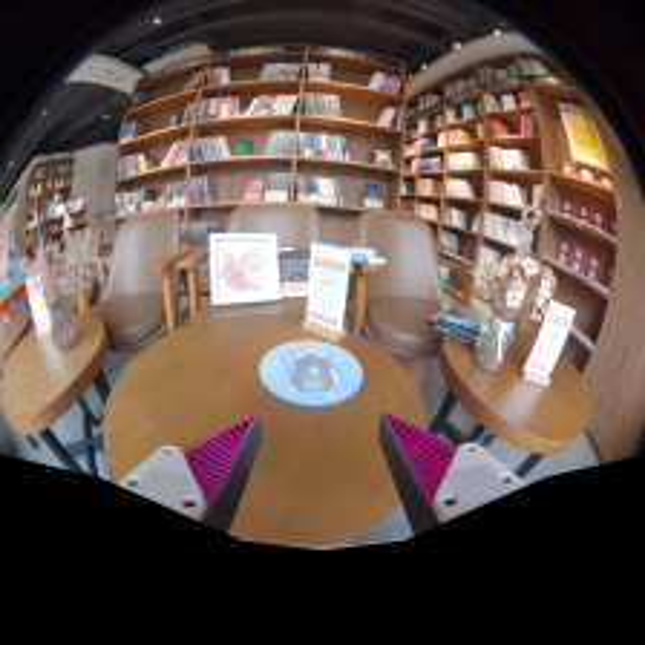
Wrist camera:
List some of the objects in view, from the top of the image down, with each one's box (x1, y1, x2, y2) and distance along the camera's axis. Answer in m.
book: [233, 138, 253, 155], 1.689 m
book: [262, 173, 291, 202], 1.733 m
book: [242, 179, 265, 202], 1.902 m
book: [363, 184, 383, 207], 1.943 m
brown leather chair: [193, 204, 320, 322], 1.113 m
brown leather chair: [89, 213, 181, 348], 0.878 m
brown leather chair: [360, 213, 443, 357], 1.242 m
white picture frame: [210, 233, 282, 305], 0.962 m
white sign stand: [302, 245, 351, 343], 0.551 m
book: [279, 251, 311, 297], 1.080 m
glass vase: [472, 311, 518, 371], 0.497 m
round wooden side table: [104, 314, 426, 547], 0.284 m
blue round mouse pad: [259, 340, 363, 406], 0.444 m

